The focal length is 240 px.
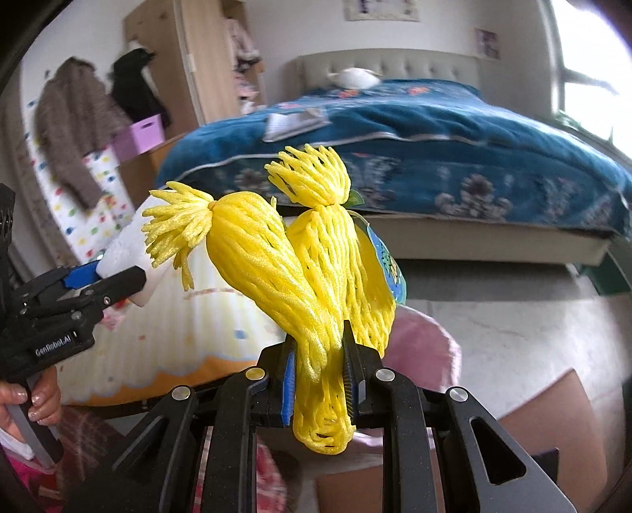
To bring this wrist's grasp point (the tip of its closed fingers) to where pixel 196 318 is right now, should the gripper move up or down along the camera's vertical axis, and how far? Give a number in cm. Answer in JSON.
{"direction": "down", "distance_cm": 2.9}

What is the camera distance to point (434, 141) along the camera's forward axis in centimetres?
45.2

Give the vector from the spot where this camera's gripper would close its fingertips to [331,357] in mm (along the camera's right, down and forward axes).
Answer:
(4, 2, -29)

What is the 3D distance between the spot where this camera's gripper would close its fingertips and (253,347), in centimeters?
17.2

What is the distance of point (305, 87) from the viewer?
193.3cm

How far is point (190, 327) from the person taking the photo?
0.890 feet

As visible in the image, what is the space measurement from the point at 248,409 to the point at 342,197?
4.52 inches

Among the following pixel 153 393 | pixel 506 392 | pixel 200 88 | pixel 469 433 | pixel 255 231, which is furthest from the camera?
pixel 200 88

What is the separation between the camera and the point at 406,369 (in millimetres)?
461

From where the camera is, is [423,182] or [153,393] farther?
[423,182]

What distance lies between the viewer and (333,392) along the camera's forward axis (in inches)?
3.91

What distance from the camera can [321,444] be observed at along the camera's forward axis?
100mm

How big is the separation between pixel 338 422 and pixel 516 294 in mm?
943

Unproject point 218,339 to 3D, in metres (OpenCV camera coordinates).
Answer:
(-0.118, 0.083, 0.260)

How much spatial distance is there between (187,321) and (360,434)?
0.298 metres

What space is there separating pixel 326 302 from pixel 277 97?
2.765m

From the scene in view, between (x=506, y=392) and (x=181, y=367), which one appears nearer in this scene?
(x=181, y=367)

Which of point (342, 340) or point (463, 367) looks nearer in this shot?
point (342, 340)

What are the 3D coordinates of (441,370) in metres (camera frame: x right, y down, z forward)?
(0.200, 0.167, 0.337)

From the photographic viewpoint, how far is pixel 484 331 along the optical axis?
630 mm

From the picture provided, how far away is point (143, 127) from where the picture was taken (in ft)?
3.568

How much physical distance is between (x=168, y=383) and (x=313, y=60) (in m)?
2.650

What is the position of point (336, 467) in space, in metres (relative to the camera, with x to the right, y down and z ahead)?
(0.040, 0.467, 0.431)

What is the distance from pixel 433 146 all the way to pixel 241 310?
0.517 m

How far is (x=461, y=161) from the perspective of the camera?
463mm

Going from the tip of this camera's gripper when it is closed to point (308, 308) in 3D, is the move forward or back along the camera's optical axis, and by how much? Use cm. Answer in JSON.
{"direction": "back", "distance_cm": 3.1}

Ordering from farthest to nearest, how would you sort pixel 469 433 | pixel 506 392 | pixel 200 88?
pixel 200 88 > pixel 506 392 > pixel 469 433
